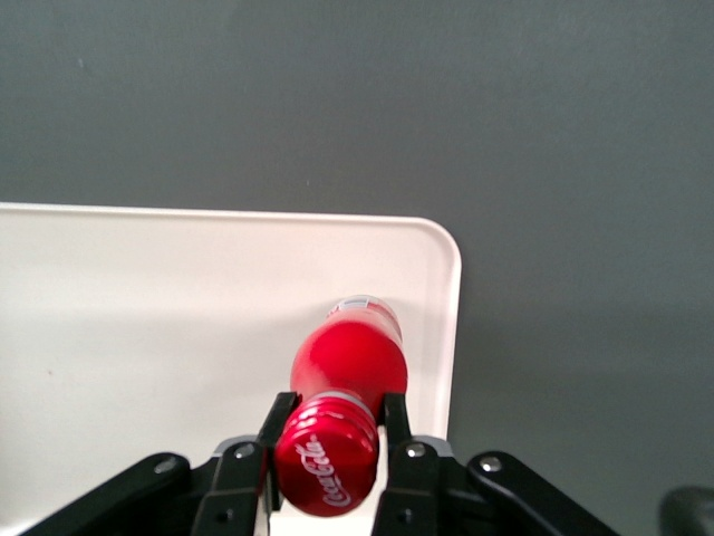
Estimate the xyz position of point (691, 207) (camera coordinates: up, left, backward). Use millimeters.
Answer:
(46, -244, -315)

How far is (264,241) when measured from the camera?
31.4cm

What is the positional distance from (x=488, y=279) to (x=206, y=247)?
0.210m

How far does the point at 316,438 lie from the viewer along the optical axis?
0.373ft

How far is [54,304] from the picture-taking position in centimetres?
32.1

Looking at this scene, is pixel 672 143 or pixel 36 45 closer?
pixel 36 45

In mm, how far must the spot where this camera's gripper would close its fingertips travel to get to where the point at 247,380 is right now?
201

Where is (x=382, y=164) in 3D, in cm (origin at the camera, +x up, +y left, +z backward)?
(7.3, -1.4, -30.4)

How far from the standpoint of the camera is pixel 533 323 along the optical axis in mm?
331

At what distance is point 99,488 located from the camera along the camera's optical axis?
9.7cm

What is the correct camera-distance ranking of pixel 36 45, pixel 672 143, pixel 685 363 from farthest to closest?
pixel 685 363 → pixel 672 143 → pixel 36 45

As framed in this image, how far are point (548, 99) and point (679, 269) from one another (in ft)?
0.544

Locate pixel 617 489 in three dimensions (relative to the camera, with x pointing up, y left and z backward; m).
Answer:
(-0.190, -0.220, -0.366)

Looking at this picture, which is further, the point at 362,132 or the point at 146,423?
the point at 146,423

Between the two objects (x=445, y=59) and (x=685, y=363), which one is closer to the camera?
(x=445, y=59)

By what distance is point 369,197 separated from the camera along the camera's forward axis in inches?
12.16

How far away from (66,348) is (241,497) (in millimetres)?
312

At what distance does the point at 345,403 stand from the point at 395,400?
0.023 meters

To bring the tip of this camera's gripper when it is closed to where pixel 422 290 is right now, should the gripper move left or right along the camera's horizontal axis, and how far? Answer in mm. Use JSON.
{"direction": "right", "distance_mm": 55}

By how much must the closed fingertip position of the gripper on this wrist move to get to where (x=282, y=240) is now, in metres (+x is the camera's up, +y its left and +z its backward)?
(0.074, 0.048, -0.159)

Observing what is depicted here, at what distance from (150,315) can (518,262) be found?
11.03 inches

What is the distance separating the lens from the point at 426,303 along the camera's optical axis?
1.066ft

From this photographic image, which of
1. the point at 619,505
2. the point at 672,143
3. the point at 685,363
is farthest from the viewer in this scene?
the point at 619,505

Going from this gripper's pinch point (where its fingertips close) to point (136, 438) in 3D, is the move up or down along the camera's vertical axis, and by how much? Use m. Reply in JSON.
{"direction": "down", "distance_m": 0.084}

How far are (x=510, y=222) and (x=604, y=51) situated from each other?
13.0cm

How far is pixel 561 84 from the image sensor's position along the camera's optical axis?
0.295 meters

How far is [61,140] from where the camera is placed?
297mm
